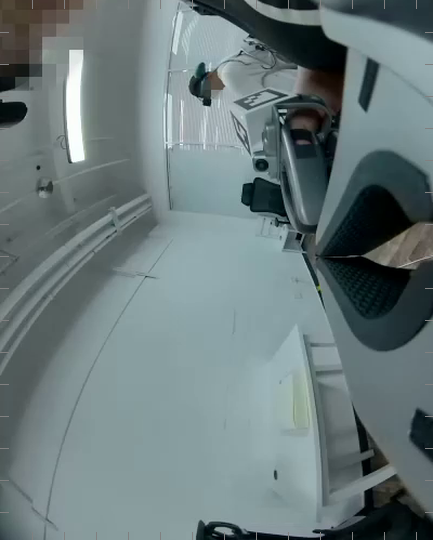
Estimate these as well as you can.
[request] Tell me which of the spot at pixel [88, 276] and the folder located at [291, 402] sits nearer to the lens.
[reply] folder located at [291, 402]
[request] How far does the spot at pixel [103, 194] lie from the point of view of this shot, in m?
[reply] 2.55
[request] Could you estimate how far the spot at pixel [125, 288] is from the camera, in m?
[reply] 1.78
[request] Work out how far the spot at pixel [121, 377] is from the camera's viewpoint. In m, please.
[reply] 1.09
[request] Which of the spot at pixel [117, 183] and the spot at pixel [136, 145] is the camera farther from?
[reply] spot at pixel [117, 183]
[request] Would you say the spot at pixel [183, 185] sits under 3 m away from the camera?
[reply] yes
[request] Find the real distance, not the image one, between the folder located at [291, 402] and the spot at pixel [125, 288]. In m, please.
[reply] 1.87
